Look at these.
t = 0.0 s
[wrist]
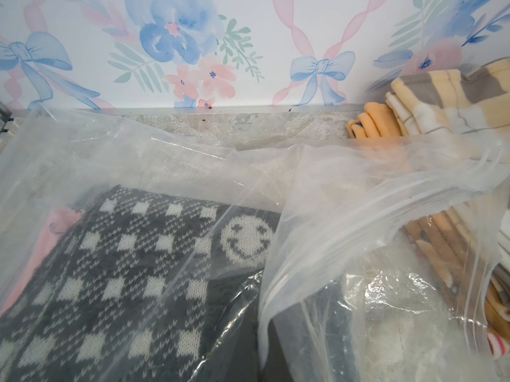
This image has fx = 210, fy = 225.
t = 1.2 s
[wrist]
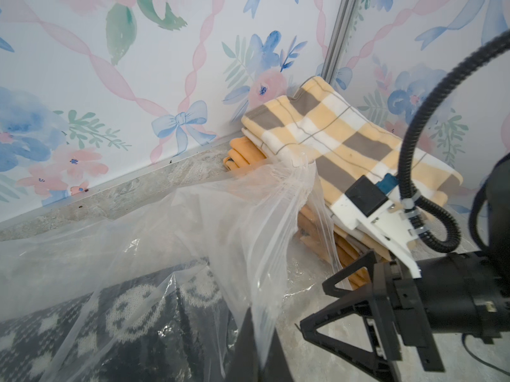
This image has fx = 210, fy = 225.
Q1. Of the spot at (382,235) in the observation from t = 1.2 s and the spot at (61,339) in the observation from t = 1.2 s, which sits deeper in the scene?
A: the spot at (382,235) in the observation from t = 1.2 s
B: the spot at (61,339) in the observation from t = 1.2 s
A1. B

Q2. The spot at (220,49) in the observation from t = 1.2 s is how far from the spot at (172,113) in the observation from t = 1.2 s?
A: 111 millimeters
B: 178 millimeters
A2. B

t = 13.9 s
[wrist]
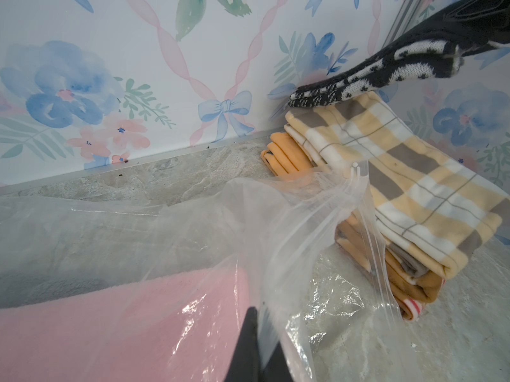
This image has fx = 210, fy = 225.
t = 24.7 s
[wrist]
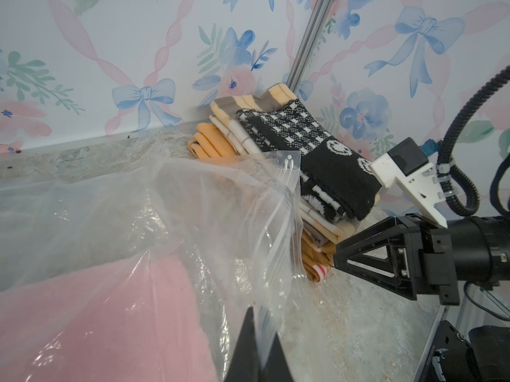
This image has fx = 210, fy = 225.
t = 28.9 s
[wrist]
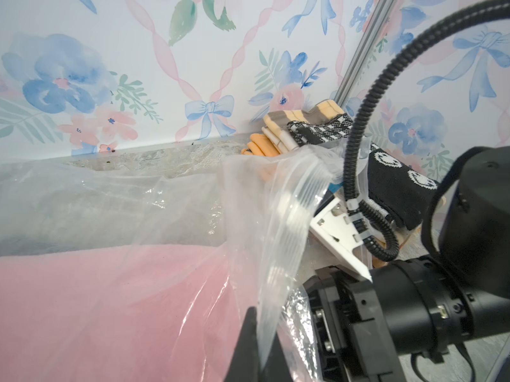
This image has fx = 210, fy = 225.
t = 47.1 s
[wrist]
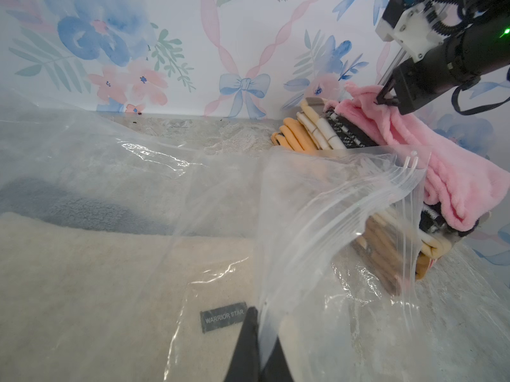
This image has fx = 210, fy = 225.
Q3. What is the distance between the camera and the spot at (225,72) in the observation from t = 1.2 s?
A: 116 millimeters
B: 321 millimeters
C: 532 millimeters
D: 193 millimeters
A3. C

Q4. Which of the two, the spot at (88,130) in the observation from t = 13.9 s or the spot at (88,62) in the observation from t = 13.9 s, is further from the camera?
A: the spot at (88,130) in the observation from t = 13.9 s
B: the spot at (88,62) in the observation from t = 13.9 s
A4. A

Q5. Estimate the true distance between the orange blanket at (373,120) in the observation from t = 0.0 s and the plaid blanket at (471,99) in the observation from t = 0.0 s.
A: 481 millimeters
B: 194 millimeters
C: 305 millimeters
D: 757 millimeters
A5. B

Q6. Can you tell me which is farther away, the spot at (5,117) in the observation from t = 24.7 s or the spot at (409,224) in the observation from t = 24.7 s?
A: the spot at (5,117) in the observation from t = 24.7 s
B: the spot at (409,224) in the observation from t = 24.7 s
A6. A

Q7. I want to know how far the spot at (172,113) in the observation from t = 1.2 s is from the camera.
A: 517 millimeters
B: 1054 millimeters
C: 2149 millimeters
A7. A

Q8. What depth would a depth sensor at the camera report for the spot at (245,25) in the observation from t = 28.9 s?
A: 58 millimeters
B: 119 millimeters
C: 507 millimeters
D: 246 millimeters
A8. C

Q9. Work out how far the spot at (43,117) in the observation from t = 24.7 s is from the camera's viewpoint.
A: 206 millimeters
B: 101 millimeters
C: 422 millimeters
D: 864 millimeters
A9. C

